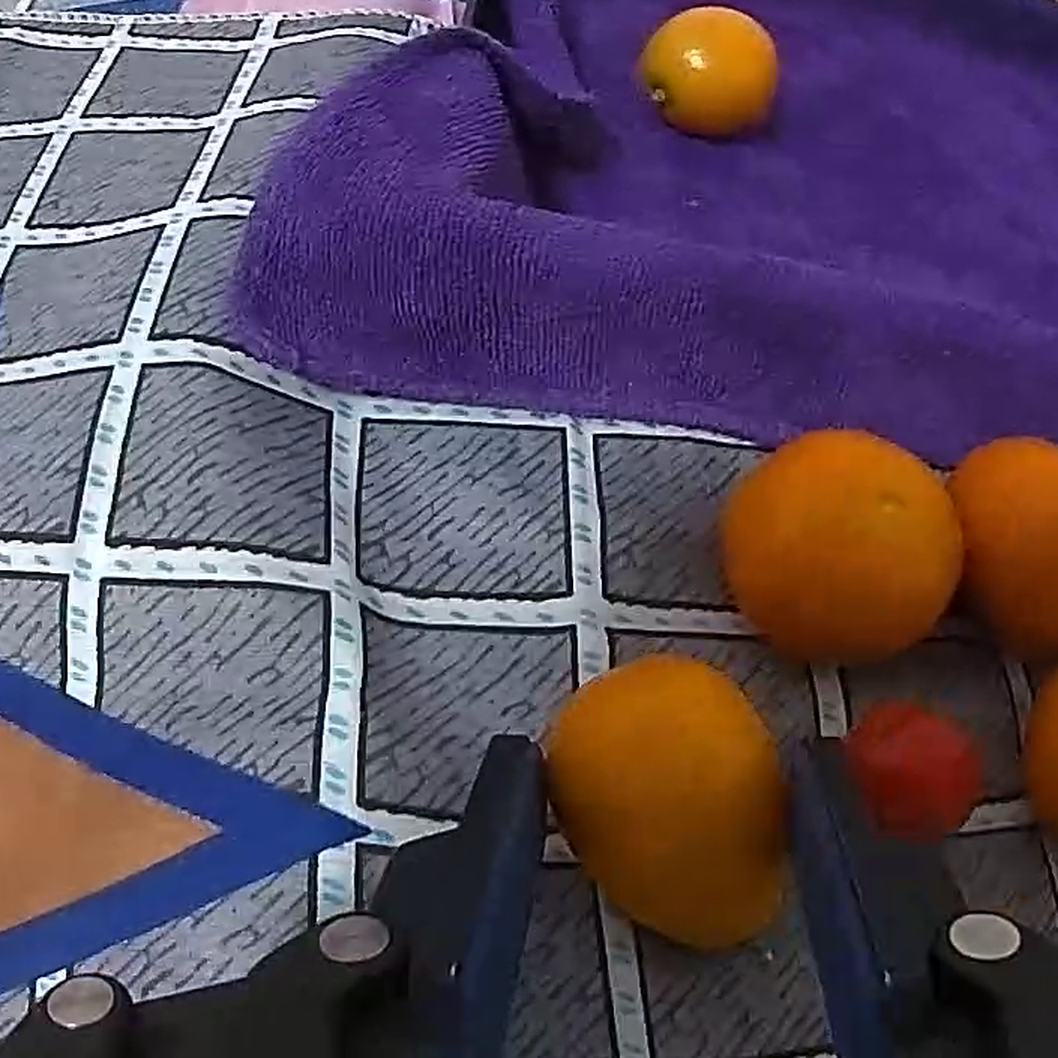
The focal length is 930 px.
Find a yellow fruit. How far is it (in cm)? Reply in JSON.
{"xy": [667, 790], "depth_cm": 10.8}
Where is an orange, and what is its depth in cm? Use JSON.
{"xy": [842, 547], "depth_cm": 14.1}
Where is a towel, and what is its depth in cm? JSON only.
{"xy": [943, 255], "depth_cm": 22.7}
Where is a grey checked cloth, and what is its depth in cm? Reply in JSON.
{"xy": [324, 587], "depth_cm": 13.4}
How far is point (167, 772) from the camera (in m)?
0.113
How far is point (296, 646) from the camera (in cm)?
12.7
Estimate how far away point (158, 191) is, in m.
0.165
